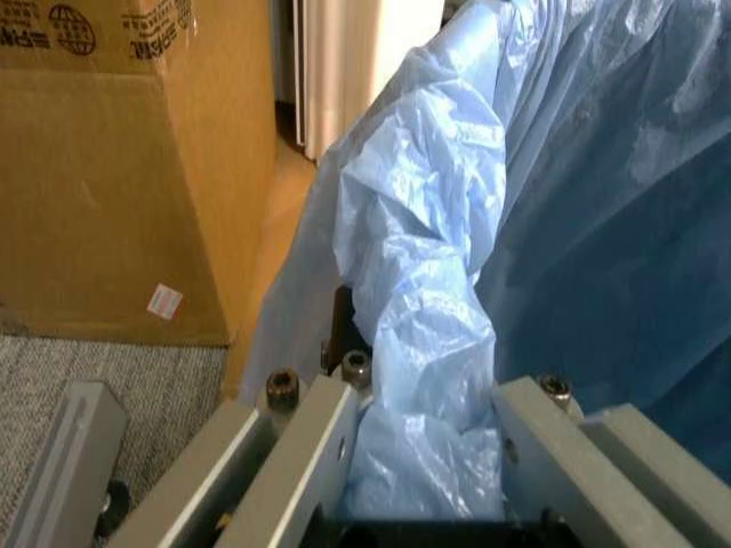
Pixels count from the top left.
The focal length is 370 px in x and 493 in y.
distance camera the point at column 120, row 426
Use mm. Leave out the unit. 378
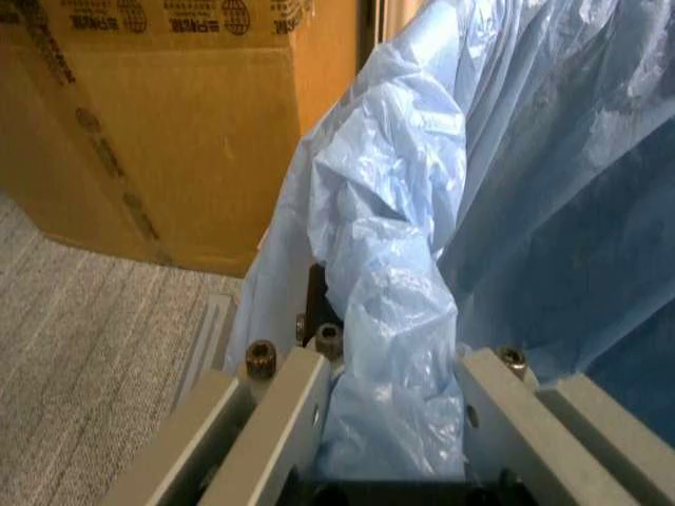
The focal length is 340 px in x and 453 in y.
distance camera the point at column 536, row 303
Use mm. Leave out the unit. 235
